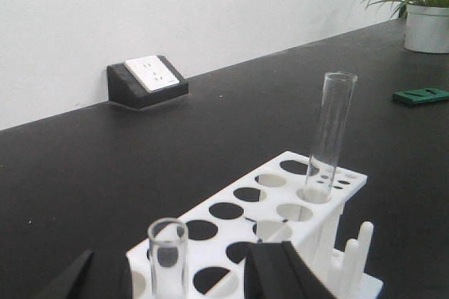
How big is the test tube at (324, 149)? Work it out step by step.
Real span ≈ 8.9 cm
Endpoints: (312, 202), (342, 71)
Apparent span = √((342 − 312)² + (202 − 71)²) = 134 px
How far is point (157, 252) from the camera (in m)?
0.143
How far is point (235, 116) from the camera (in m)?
0.705
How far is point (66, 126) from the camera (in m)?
0.655
